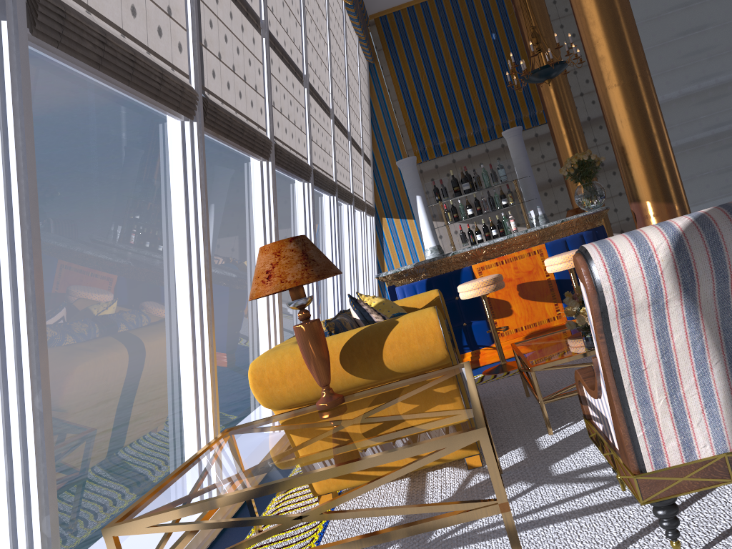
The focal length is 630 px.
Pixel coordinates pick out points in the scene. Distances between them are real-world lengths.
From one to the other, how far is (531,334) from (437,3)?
8.52 metres

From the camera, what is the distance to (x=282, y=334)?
5.02m

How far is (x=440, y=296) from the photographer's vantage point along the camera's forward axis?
4537 mm

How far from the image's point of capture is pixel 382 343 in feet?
9.83

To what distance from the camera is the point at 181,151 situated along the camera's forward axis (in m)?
3.44

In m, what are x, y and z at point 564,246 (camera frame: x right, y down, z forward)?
(1.68, -0.31, 5.78)

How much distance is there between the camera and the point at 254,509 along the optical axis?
10.2 feet

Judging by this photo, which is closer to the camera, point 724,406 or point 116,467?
point 724,406

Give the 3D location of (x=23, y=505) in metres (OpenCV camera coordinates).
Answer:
(-1.12, 0.71, 2.00)

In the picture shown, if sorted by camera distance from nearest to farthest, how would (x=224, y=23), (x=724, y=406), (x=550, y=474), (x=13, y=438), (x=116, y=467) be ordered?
(x=724, y=406) → (x=13, y=438) → (x=550, y=474) → (x=224, y=23) → (x=116, y=467)

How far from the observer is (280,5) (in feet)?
18.1

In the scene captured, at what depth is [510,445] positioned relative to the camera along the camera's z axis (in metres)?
3.33

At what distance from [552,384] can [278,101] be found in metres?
3.16

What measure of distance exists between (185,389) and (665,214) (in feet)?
16.7

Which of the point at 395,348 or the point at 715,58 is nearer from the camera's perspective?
the point at 395,348

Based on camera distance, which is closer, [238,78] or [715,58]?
[238,78]

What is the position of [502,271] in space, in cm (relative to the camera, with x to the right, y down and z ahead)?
(110, -8, 572)

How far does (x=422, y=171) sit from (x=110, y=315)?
40.8 feet

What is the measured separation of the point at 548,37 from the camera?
404 inches

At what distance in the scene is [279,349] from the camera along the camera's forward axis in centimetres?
318

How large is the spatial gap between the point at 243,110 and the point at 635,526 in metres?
3.48

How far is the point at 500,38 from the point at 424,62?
1.48 metres

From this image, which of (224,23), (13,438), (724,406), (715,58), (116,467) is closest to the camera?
(724,406)
